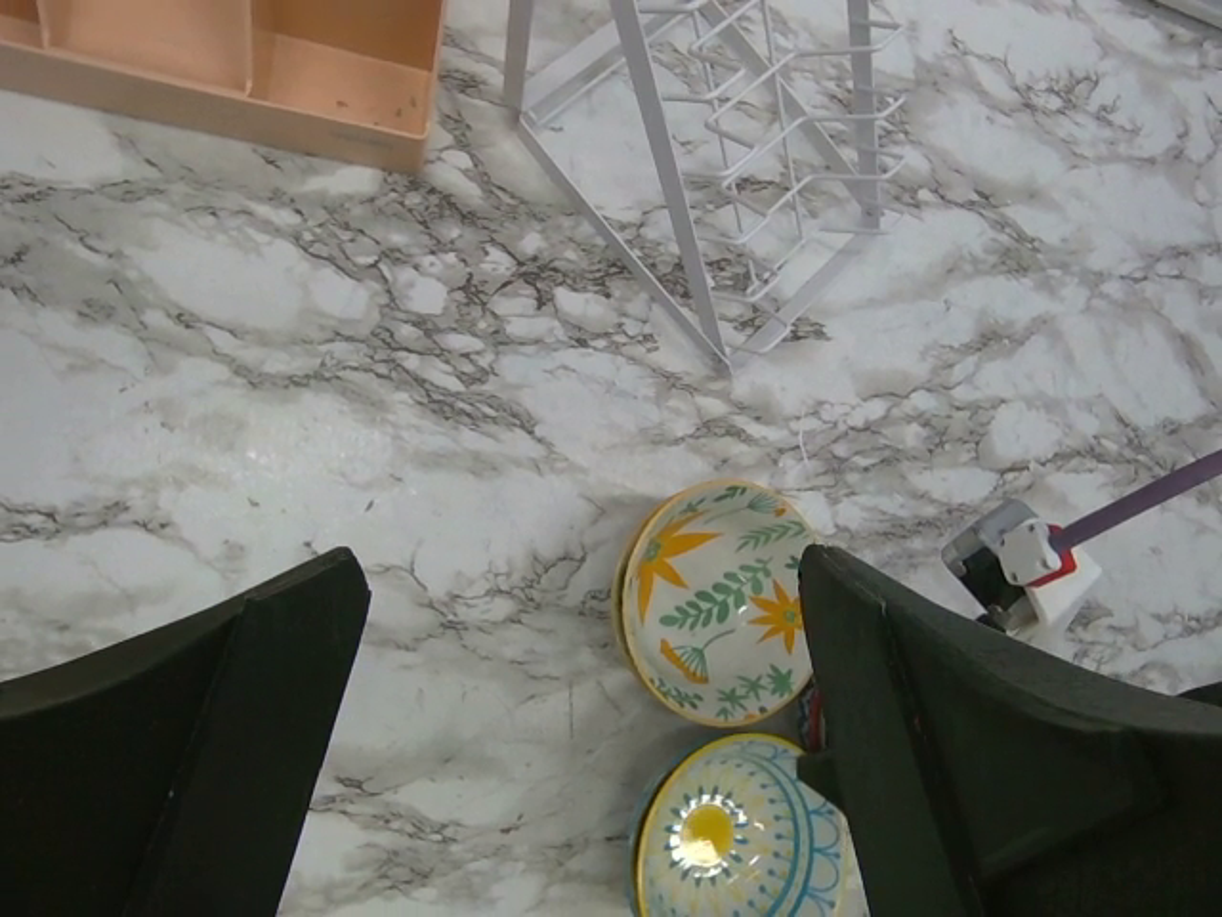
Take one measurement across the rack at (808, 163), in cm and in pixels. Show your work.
Physical size ≈ 19.4 cm
Edges: (558, 184), (884, 184)
Apparent size = 884 - 558 = 326 px
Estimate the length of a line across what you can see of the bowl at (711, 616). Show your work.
Physical size ≈ 12.1 cm
Edges: (712, 724), (719, 482)
Apparent size = sqrt((719 - 712)^2 + (724 - 482)^2) = 242 px
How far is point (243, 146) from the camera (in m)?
0.383
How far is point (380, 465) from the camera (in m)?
0.394
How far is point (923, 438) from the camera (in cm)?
51.0
